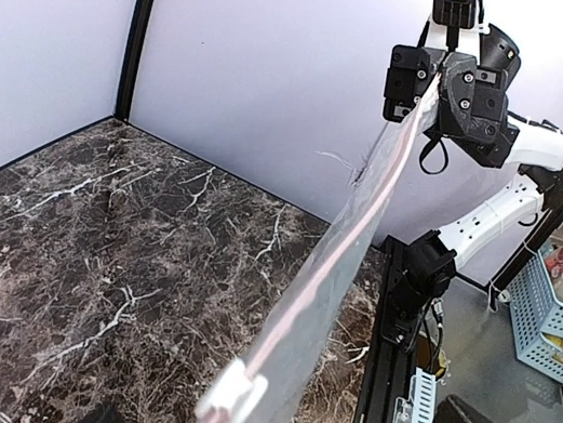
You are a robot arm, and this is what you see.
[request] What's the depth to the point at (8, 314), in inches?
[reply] approximately 14.0 in
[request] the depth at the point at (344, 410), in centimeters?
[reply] approximately 42.8 cm
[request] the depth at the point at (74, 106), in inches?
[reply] approximately 27.8 in
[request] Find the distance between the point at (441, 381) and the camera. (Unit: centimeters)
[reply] approximately 51.8 cm
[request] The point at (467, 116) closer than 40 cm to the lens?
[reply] yes
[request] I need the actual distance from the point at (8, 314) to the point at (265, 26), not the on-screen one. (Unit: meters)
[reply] approximately 0.674 m
